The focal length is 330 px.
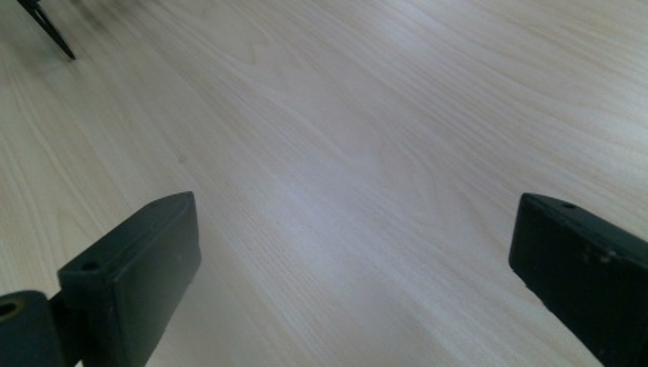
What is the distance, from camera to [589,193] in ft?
0.609

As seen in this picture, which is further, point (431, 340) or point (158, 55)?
point (158, 55)

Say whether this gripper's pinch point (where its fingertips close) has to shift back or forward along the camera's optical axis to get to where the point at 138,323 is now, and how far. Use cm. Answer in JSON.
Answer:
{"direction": "back", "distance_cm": 4.6}

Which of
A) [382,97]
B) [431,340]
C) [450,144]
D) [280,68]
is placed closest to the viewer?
[431,340]

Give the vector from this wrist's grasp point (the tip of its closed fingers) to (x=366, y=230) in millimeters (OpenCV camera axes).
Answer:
(15, 20, 75)

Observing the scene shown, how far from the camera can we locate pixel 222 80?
9.87 inches

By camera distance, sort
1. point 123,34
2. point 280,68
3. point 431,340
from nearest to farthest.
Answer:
point 431,340, point 280,68, point 123,34

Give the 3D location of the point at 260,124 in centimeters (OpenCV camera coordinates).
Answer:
(-4.3, -4.0, 22.8)

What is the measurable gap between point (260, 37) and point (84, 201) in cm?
17.5

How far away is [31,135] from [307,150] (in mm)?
207

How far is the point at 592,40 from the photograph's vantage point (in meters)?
0.237

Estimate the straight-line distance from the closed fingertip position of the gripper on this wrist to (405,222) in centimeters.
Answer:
8.5

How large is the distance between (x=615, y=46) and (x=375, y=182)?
201 millimetres

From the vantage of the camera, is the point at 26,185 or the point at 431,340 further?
the point at 26,185

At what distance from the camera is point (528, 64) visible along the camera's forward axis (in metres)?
0.232

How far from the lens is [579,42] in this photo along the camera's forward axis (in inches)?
9.33

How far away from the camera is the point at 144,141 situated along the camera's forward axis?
23.0cm

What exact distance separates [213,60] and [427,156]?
0.180 meters

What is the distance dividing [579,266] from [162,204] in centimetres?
9.8

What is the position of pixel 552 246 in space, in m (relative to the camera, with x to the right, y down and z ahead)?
(0.053, 0.015, 0.077)

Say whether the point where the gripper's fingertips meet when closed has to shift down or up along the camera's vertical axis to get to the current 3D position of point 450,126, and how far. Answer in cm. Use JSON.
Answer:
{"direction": "up", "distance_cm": 4.3}

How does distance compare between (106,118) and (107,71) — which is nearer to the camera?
(106,118)

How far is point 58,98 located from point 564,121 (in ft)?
1.193

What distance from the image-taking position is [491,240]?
17.8 cm

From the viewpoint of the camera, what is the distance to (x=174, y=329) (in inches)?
6.76

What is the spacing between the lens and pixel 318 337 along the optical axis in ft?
0.539

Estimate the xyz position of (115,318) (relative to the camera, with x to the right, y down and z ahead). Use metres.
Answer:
(-0.038, 0.025, 0.061)
